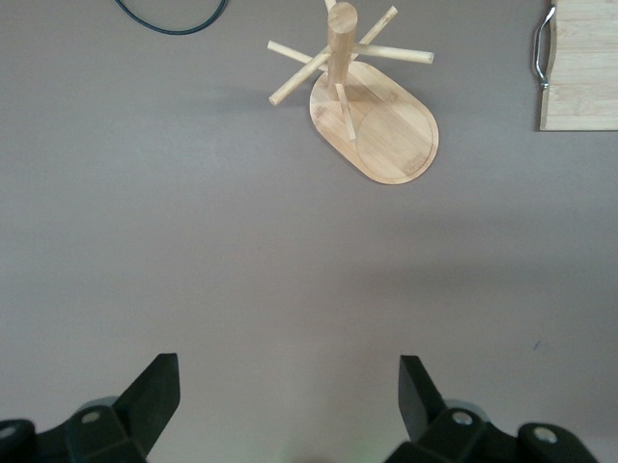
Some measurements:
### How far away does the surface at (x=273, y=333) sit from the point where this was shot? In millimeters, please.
Estimated at 650 millimeters.

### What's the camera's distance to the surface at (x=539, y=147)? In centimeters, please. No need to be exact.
Roughly 59 centimeters from the viewpoint.

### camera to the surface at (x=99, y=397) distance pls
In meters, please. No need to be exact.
It's 0.68 meters away.

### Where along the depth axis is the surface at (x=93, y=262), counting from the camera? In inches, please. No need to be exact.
Looks like 25 inches.

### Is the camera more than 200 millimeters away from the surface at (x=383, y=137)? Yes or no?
Yes

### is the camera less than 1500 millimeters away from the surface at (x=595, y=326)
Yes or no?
Yes

